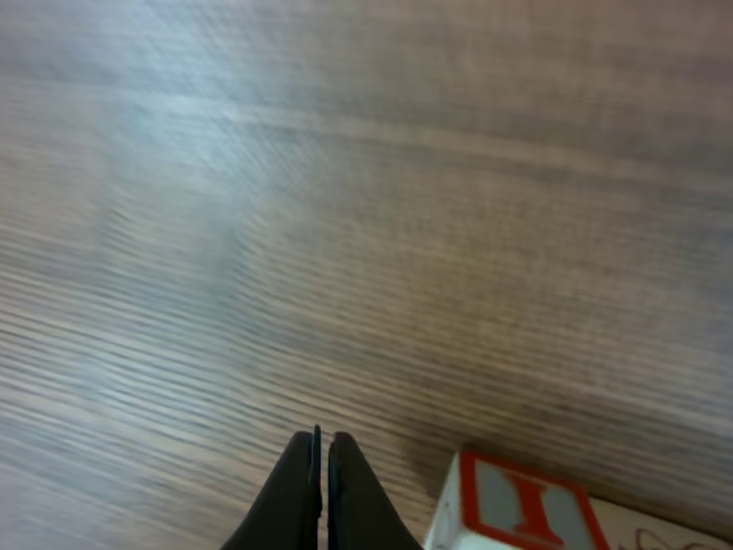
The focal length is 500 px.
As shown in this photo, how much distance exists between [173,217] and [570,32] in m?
0.098

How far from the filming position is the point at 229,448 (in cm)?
13.4

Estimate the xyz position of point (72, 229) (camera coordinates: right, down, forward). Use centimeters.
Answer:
(-8.0, -1.2, 12.7)

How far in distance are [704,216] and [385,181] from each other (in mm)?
65

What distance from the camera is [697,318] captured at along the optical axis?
109 millimetres

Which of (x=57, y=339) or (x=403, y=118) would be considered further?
(x=57, y=339)

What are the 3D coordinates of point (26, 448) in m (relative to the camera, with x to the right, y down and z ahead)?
(-0.107, 0.055, 0.146)

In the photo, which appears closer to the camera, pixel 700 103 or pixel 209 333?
pixel 700 103

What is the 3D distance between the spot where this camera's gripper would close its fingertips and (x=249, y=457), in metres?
0.048

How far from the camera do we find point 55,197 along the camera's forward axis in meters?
0.126

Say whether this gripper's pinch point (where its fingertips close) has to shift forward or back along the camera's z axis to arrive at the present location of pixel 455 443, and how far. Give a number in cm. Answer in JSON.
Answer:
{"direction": "forward", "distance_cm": 2.9}

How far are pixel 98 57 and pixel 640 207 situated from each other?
0.129 metres

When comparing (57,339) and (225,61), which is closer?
(225,61)

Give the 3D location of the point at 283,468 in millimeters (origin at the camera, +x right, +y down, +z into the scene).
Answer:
(-13, 30, 75)

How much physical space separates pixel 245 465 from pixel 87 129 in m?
0.099

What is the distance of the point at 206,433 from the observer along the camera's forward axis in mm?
134

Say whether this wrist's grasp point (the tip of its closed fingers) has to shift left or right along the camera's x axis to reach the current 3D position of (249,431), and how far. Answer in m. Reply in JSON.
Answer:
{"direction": "left", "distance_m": 0.023}

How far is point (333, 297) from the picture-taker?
0.120m

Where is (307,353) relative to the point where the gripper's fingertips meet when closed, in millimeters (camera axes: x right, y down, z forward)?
(-6, -15, 30)

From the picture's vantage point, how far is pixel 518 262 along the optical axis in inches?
4.41

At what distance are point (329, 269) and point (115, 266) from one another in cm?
5.9

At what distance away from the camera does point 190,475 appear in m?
0.138

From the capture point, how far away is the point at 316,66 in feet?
0.359

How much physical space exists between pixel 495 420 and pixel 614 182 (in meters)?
0.059

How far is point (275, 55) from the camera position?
110 millimetres
